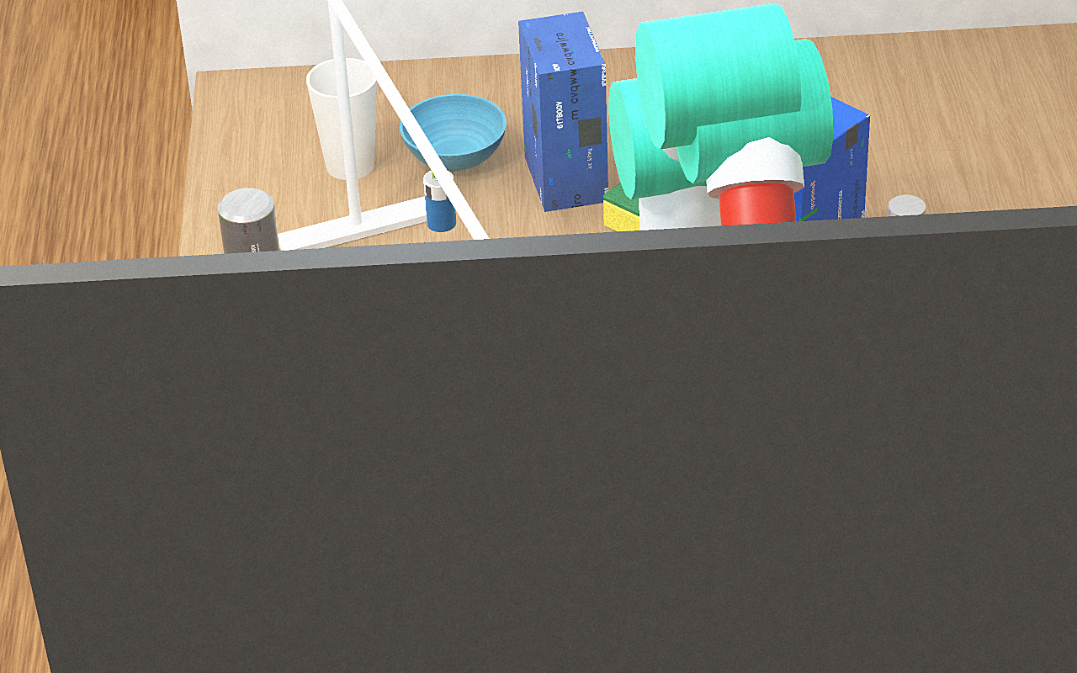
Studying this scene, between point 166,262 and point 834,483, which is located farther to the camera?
point 834,483

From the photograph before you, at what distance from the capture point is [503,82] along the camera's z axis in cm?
280.8

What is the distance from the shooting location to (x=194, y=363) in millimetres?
1643

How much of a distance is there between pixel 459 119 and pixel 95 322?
1.148 metres

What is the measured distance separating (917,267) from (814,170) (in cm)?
81.4

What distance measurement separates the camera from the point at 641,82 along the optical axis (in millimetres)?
2241

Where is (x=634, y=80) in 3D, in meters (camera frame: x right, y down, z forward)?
(0.088, -0.235, 2.372)

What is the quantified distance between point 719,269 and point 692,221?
0.792m

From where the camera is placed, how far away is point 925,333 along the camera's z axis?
65.19 inches

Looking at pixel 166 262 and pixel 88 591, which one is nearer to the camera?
pixel 166 262

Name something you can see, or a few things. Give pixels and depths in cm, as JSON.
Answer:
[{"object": "cup", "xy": [331, 114], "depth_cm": 262.0}, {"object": "bowl", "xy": [458, 129], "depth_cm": 272.7}]

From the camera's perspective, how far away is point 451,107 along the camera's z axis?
8.942 feet

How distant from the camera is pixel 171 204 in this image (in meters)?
4.182

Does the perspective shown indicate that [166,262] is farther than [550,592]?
No

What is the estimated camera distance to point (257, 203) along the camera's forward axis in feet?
7.977

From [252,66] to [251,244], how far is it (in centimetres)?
46.6

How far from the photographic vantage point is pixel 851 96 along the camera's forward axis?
276.6 cm

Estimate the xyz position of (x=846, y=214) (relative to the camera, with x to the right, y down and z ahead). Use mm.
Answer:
(299, -118, 2510)
